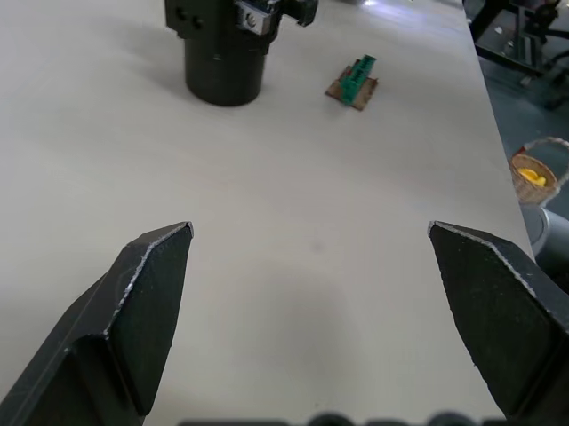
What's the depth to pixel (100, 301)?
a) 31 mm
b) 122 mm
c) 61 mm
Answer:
c) 61 mm
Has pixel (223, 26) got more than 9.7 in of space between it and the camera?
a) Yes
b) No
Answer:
b) No
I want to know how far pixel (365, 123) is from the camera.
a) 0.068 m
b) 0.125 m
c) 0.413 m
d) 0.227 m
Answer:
d) 0.227 m
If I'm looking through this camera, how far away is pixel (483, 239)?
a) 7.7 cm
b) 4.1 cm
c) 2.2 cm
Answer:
a) 7.7 cm
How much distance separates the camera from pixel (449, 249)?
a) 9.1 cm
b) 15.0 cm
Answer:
a) 9.1 cm
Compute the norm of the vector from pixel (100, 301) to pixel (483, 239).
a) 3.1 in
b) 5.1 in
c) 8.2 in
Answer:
a) 3.1 in
